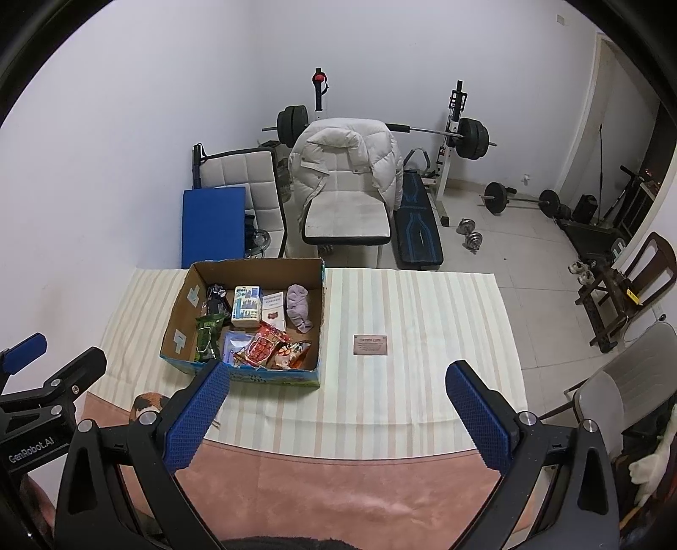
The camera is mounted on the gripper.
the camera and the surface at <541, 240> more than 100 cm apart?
Yes.
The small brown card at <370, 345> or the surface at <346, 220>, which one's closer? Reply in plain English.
Going with the small brown card at <370, 345>.
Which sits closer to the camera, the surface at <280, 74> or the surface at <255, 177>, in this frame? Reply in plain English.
Pretty sure it's the surface at <255, 177>.
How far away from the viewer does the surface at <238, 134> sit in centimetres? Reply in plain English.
The camera is 136 cm from the surface at <238, 134>.
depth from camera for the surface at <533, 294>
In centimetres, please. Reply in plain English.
That's 146 cm.
